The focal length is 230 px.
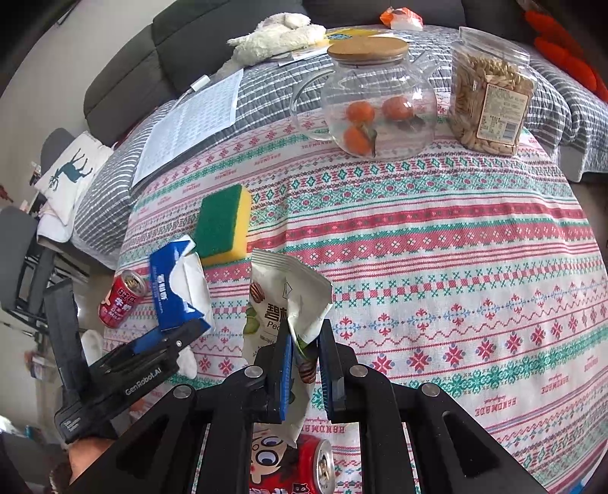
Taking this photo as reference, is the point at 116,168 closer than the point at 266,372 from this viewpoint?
No

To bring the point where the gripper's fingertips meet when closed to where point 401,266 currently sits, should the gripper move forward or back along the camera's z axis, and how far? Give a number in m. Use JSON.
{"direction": "forward", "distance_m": 0.051}

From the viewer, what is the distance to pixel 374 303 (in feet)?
0.577

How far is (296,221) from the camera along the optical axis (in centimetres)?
23.2

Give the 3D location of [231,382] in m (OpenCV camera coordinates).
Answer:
(-0.024, 0.038, 0.068)

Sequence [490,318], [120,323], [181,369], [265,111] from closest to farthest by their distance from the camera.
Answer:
1. [490,318]
2. [181,369]
3. [120,323]
4. [265,111]

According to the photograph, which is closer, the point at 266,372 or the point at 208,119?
the point at 266,372

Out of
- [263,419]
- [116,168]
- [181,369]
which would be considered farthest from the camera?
[116,168]

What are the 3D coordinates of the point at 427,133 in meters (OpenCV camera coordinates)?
(0.135, -0.148, 0.202)

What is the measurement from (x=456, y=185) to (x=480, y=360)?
16.5 centimetres

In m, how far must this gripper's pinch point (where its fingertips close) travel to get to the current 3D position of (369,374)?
0.061

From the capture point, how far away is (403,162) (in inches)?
8.72

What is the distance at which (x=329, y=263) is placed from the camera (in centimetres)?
20.2

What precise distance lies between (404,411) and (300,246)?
17.5cm

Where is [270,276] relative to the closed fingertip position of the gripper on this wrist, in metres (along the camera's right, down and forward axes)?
(-0.021, -0.031, 0.002)

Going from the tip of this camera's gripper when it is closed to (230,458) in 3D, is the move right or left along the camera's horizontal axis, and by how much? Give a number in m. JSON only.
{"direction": "left", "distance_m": 0.018}

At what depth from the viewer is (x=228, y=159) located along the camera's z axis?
0.323 meters

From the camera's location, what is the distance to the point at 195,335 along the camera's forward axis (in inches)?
7.64

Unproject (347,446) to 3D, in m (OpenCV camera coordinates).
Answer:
(0.031, 0.133, 0.135)

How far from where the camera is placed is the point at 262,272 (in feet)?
0.439

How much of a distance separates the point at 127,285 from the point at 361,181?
316mm

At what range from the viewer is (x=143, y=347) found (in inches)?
7.30

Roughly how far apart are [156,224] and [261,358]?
14.21 inches

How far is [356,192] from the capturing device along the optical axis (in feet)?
0.733

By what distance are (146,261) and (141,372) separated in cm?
24.5

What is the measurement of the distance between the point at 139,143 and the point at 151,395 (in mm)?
710

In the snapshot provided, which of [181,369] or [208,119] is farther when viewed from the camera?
[208,119]
